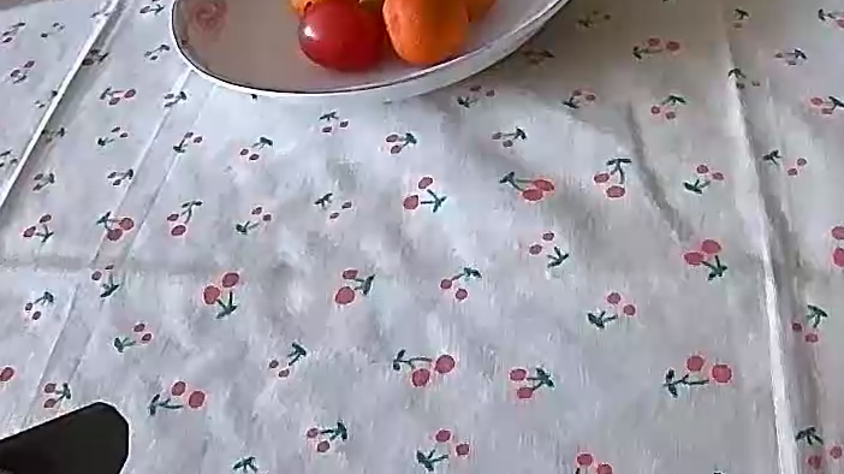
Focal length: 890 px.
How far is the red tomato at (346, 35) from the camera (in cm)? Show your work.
True span ≈ 3.4 cm
Edges: (298, 35), (384, 35)
Span in the image = 384 - 298 = 86 px
Distance = focal length × true span / span in the image = 890 × 3.4 / 86 = 35.2 cm
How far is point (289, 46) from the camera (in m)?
0.366
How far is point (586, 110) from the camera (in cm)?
32.3
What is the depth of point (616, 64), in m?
0.337
